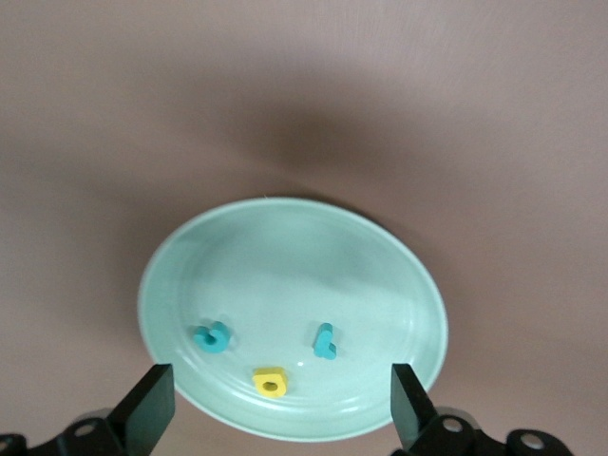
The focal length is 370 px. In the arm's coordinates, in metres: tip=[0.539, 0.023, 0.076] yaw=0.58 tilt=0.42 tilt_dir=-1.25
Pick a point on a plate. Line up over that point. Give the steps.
Plate: pixel (277, 270)
Spot straight below the gripper: (304, 267)
Offset right in the picture ≈ -0.017 m
Offset up in the picture ≈ -0.003 m
Picture right, in the arm's axes = (cos(yaw), sin(yaw)) = (cos(0.58), sin(0.58)) = (0.836, 0.548)
Picture up, in the arm's axes = (-sin(yaw), cos(yaw)) = (-0.548, 0.836)
Move = offset right × picture right + offset up × picture up = -0.017 × (0.836, 0.548) + (-0.003) × (-0.548, 0.836) = (-0.013, -0.012) m
Target = tip + move = (0.539, 0.023) + (-0.013, -0.012) = (0.526, 0.011) m
Length of the move = √((-0.013)² + (-0.012)²) = 0.018 m
Lined up before the move (within 0.02 m)? 0.018 < 0.02, so yes
